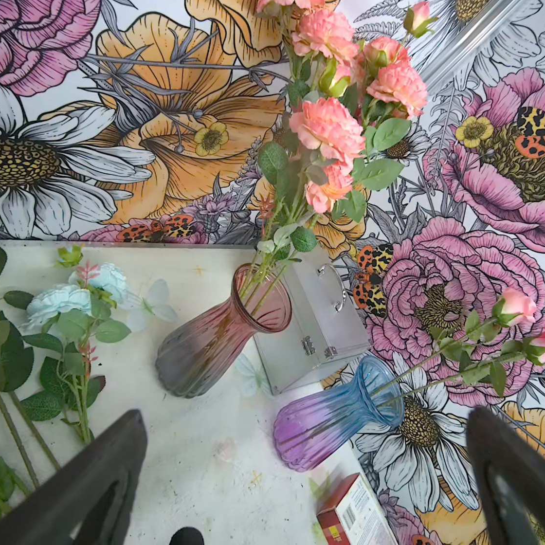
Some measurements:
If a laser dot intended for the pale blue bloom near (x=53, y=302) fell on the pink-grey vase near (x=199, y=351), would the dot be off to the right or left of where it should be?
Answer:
right
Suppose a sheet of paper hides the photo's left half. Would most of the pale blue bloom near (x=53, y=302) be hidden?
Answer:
yes
